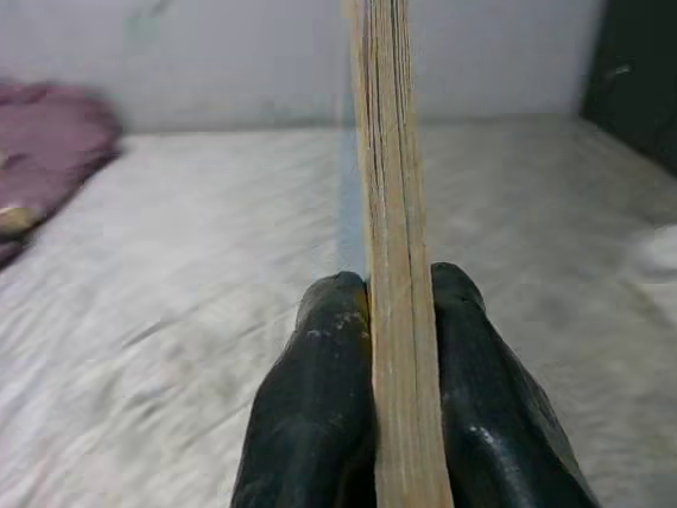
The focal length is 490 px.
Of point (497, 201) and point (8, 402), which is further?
point (497, 201)

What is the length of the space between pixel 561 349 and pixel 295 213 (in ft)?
1.70

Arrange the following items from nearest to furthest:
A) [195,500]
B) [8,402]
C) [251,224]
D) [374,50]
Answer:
[374,50], [195,500], [8,402], [251,224]

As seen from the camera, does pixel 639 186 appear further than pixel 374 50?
Yes

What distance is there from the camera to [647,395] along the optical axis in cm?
52.5

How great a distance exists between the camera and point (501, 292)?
0.69 meters

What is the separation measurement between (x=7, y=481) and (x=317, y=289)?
21.27 inches

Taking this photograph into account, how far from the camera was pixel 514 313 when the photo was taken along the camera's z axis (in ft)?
2.13

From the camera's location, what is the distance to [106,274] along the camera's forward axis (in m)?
0.76

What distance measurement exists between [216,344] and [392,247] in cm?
57.8

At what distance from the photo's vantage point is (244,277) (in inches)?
29.34

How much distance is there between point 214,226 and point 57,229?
28.8 centimetres

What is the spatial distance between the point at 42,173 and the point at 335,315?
115.0 centimetres

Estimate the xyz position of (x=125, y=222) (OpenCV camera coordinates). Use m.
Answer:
(-0.392, -0.057, 0.903)

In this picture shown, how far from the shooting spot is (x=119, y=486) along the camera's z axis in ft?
1.50

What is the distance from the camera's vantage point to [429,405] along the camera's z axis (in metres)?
0.06

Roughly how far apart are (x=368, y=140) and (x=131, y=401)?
55.0 centimetres

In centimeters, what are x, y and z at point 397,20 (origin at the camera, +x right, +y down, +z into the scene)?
(1.2, -4.6, 9.5)

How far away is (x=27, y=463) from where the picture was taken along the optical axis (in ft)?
1.59

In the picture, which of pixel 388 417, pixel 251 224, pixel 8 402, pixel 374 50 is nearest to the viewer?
pixel 388 417

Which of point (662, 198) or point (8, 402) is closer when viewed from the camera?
point (8, 402)

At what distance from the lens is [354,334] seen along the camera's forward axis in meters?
0.07

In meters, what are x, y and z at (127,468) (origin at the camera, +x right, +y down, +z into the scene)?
(-0.205, 0.210, 0.472)
